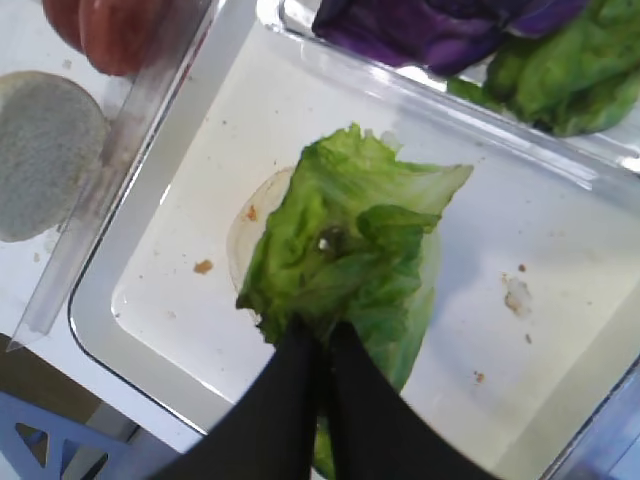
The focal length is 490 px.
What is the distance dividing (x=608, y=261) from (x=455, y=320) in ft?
0.260

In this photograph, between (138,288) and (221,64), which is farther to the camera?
(138,288)

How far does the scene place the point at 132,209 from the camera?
278 mm

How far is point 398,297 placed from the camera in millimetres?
120

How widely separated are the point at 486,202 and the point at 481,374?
0.091 metres

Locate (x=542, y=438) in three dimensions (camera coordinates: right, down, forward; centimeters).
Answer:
(11.5, 11.2, 25.7)

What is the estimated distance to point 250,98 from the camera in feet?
0.879

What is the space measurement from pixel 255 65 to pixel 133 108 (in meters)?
0.071

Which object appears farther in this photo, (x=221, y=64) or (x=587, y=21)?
(x=221, y=64)

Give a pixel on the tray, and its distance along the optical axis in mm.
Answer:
(201,131), 275 mm

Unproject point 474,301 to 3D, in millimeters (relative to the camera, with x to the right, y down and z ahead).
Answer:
(79, 40, 256)

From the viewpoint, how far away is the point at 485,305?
0.838 feet

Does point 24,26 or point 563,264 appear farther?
point 24,26

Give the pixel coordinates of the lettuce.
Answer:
(340, 241)

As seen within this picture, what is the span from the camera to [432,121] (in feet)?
0.821

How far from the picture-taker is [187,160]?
278 mm

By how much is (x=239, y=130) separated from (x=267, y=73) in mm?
34

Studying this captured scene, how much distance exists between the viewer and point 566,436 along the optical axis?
255 mm

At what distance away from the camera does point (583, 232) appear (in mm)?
243
